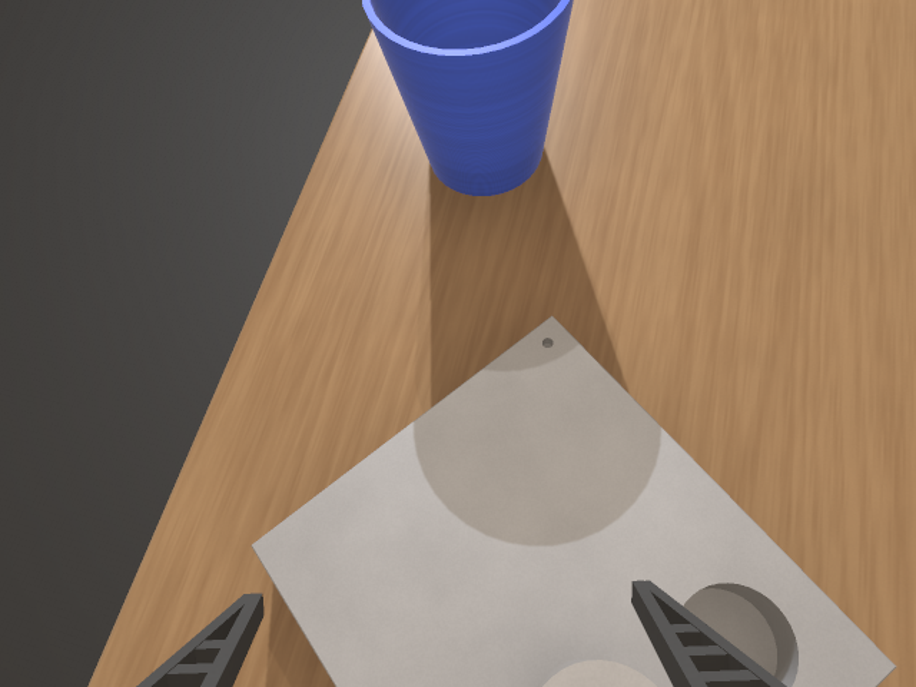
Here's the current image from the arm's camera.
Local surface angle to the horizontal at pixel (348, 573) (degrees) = 0
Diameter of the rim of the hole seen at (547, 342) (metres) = 0.004
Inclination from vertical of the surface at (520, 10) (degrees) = 8
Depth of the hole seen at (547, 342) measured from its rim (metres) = 0.005
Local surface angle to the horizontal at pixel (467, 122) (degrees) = 83
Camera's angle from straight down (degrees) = 26
